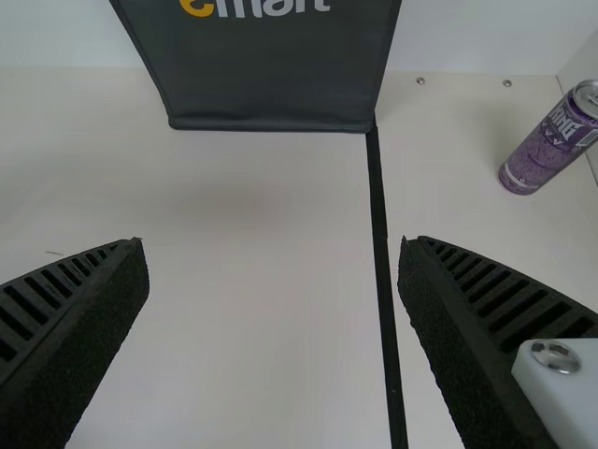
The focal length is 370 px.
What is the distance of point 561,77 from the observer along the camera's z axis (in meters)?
0.588

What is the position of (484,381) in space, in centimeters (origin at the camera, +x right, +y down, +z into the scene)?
(3.3, 2.8, 6.5)

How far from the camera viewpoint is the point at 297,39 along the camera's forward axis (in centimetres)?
41.0

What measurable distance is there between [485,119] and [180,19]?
44.7cm

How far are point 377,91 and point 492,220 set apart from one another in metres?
0.229

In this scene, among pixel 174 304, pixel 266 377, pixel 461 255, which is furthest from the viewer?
pixel 174 304

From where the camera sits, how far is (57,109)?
55.2cm

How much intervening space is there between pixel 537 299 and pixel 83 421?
0.450 metres

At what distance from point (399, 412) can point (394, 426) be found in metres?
0.015

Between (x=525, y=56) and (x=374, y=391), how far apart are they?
0.548m

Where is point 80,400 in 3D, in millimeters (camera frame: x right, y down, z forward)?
(-46, 37, 77)

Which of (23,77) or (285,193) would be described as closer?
(285,193)

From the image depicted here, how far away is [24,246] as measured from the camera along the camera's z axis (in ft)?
1.509

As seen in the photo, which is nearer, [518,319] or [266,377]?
[518,319]

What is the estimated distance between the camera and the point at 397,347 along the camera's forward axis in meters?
0.414

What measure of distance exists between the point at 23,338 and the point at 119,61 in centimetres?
62.9

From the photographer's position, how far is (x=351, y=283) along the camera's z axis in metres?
0.445

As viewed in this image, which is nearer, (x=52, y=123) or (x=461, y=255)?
(x=461, y=255)

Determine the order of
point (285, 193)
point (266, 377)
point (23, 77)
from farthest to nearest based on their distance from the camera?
point (23, 77) → point (285, 193) → point (266, 377)

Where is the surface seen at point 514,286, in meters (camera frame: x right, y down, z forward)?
(0.049, 0.014, 0.083)

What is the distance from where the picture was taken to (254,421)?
0.381 m

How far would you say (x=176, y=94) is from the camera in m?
0.489

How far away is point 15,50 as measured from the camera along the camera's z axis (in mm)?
564
